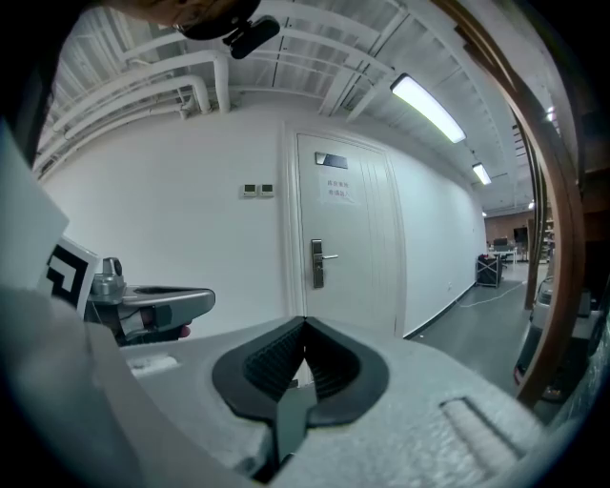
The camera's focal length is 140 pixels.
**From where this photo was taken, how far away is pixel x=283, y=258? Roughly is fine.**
35 in

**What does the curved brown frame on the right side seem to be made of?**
It seems to be made of wood.

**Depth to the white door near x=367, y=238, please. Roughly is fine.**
42 in

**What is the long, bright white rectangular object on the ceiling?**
It is a ceiling light.

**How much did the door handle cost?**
The photo doesn't show what the door handle cost, so I can't tell.

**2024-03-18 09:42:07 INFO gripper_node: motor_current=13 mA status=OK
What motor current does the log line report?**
The log line reports a motor current of 13 mA.

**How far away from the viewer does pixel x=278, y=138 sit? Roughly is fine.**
36 in

